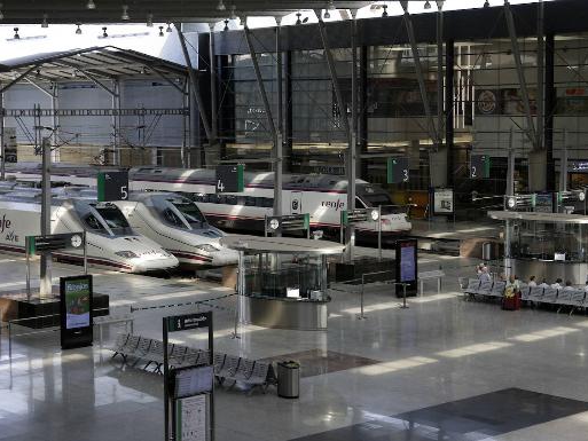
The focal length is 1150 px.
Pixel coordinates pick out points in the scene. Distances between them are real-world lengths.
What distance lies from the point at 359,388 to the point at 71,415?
4976 mm

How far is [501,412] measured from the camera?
18170 millimetres

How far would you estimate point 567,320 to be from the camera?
87.9 ft

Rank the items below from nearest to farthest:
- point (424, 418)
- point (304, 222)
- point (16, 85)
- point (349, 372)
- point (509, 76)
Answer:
1. point (424, 418)
2. point (349, 372)
3. point (304, 222)
4. point (509, 76)
5. point (16, 85)

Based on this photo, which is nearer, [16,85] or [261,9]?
[261,9]

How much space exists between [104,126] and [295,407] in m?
54.5

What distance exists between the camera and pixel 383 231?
4158 centimetres

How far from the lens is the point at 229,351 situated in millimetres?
22992

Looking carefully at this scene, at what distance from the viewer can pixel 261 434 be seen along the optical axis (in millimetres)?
16768

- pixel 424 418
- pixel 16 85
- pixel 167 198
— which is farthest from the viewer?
pixel 16 85

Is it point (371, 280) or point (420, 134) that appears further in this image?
point (420, 134)

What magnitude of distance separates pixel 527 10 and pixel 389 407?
106ft

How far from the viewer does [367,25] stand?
175 feet

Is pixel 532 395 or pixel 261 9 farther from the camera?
pixel 261 9

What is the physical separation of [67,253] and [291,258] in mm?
12535

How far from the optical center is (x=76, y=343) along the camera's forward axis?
2299 centimetres

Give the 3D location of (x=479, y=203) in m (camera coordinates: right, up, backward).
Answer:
(8.36, 0.77, -51.64)

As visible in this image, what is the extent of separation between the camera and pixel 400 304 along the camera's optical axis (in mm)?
29001

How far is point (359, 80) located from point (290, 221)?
25.2 m

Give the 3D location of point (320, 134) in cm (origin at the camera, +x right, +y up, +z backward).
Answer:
(132, 429, -5731)

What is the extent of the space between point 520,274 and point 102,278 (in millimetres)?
11993

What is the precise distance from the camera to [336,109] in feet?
184

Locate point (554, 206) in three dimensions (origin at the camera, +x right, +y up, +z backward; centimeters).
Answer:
(863, 46, -3805)
